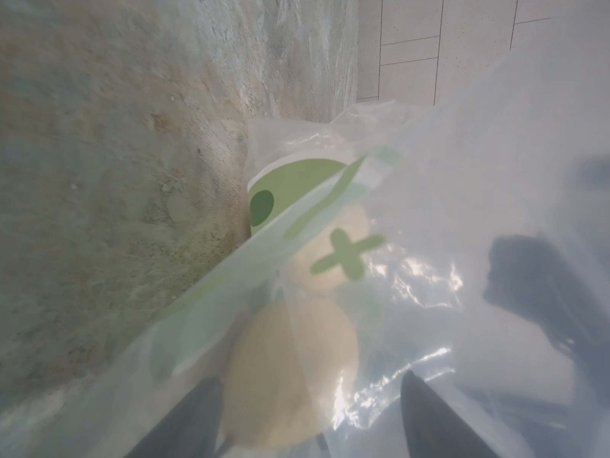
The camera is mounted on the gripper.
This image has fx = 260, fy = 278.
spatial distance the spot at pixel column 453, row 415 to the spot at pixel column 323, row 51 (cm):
33.6
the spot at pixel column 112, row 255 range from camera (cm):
8.9
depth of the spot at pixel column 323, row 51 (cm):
30.3
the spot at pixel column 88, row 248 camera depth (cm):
8.2
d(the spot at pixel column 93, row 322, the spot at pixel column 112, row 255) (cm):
2.0
